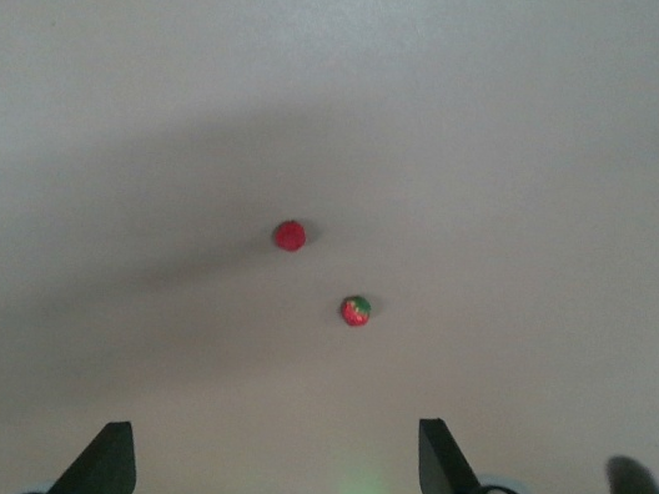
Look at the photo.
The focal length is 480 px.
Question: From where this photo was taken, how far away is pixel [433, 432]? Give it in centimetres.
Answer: 13.7

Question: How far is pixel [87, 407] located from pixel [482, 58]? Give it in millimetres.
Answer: 606

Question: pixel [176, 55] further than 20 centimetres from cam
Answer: yes

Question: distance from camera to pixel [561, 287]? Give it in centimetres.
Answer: 57.4

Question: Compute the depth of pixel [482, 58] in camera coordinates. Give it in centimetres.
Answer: 47.4

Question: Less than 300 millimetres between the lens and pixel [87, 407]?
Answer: no

